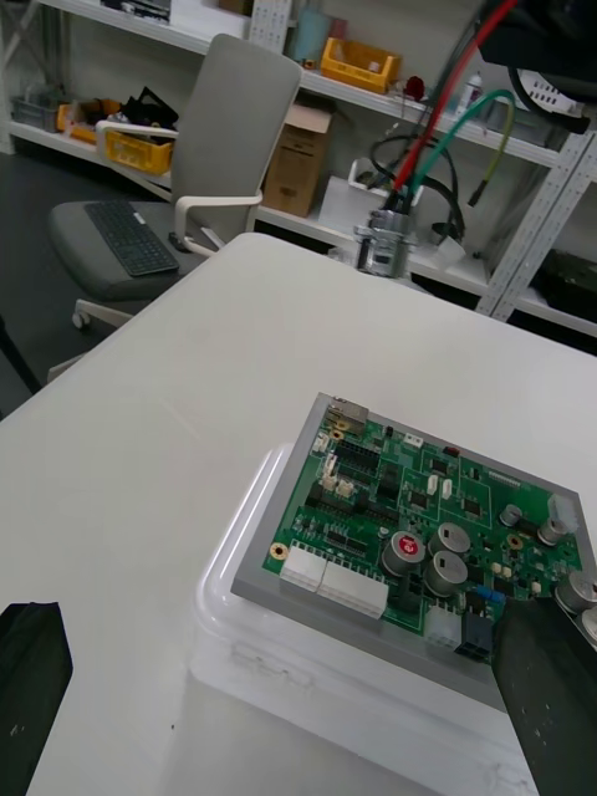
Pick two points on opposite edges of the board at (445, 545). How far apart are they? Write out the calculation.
True size ≈ 14.9 cm
Endpoints: (296, 482), (550, 590)
Apparent size = √((550 - 296)² + (590 - 482)²) = 276 px
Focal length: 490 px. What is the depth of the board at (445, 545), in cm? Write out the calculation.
Distance = focal length × true size / apparent size = 490 × 14.9 / 276 = 26.5 cm
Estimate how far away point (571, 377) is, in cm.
78.1
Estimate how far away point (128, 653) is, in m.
0.327
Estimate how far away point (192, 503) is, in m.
0.432
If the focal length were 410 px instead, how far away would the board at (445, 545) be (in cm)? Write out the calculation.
Distance = focal length × true size / apparent size = 410 × 14.9 / 276 = 22.1 cm
